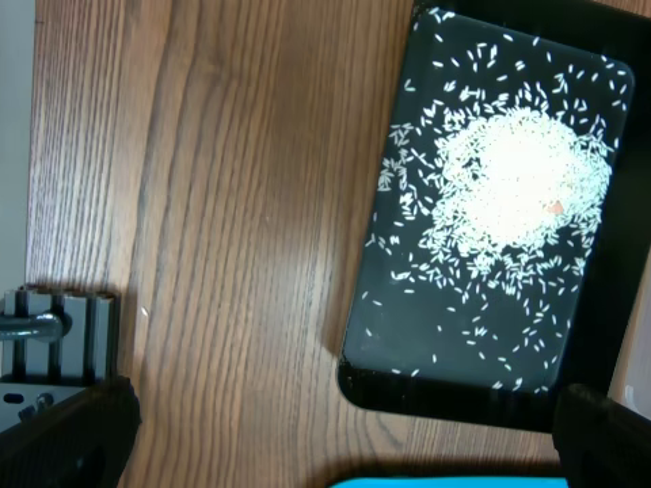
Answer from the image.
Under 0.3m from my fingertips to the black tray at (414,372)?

yes

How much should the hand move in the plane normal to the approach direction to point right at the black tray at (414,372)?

right 0.048m, down 0.149m

